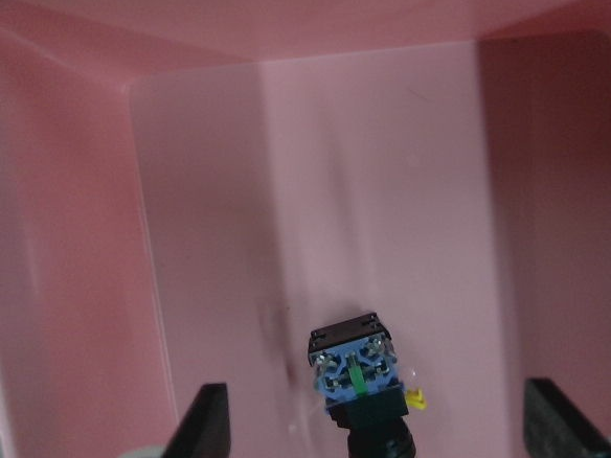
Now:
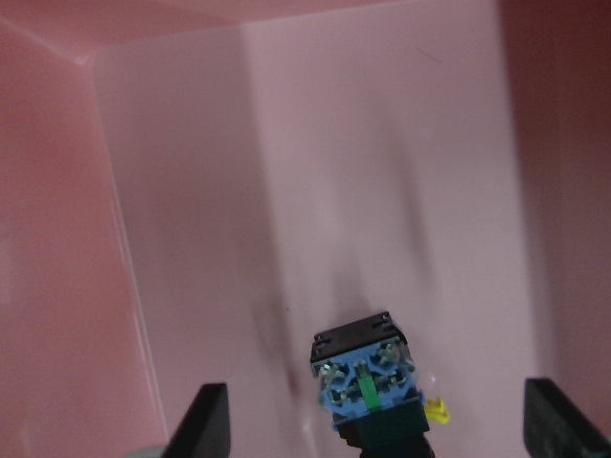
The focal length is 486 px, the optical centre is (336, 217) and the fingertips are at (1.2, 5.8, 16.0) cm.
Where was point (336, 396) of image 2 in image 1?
[329, 383]
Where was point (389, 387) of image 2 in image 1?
[375, 376]
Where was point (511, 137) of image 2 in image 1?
[485, 166]
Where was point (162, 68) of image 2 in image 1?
[190, 96]
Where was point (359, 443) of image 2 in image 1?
[348, 425]
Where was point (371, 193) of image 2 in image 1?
[364, 210]
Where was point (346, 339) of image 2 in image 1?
[339, 334]
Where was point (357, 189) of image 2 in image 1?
[352, 205]
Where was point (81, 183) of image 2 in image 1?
[115, 193]
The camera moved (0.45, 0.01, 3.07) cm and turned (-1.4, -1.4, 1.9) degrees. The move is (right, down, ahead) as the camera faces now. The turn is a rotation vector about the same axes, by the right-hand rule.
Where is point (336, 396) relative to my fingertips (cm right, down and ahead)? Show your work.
Same point in image 1: (329, 383)
Lens distortion: small
Corrected for the turn = (329, 383) rotated by (1.4, 1.4, -1.9) degrees = (346, 370)
Disparity in y = 370 − 396 = -26 px
Pixels from centre = 370 − 217 = 153 px
Depth = (focal length × move down − pixels from centre × move ahead) / disparity = (486 × 0.01 − 153 × 3.07) / (-26) = (4.86 − 469.71) / (-26) = -464.85 / (-26) = 17.9 cm
Right of the camera = (x − centre x) × depth / focal length = (336 − 336) × 17.9 / 486 = 0.0 cm
Down from the camera = (y − centre y) × depth / focal length = (396 − 217) × 17.9 / 486 = 6.6 cm
From the fingertips = (right, down, depth) − fingertips = (0.0, 6.6, 17.9) − (1.2, 5.8, 16.0) = (-1.2, 0.8, 1.9) cm
Between the fingers? no
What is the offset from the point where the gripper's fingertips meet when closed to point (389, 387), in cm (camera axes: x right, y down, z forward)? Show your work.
Same point in image 1: (375, 376)
Lens distortion: small
Corrected for the turn = (375, 376) rotated by (1.4, 1.4, -1.9) degrees = (392, 362)
Disparity in y = 362 − 387 = -25 px
Pixels from centre = 362 − 217 = 145 px
Depth = (focal length × move down − pixels from centre × move ahead) / disparity = (486 × 0.01 − 145 × 3.07) / (-25) = (4.86 − 445.15) / (-25) = -440.29 / (-25) = 17.6 cm
Right of the camera = (x − centre x) × depth / focal length = (389 − 336) × 17.6 / 486 = 1.9 cm
Down from the camera = (y − centre y) × depth / focal length = (387 − 217) × 17.6 / 486 = 6.2 cm
From the fingertips = (right, down, depth) − fingertips = (1.9, 6.2, 17.6) − (1.2, 5.8, 16.0) = (0.7, 0.4, 1.6) cm
Between the fingers? no
